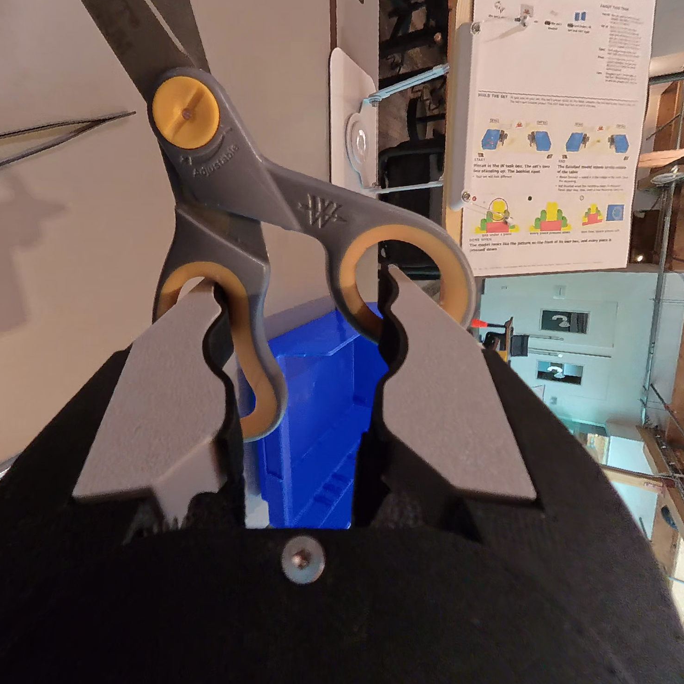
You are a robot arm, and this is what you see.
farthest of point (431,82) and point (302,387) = Point (431,82)
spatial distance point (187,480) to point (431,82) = 4385 mm
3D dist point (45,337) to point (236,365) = 188 mm
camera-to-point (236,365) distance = 388 mm
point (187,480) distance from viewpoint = 66 mm
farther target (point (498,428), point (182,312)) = Point (182,312)
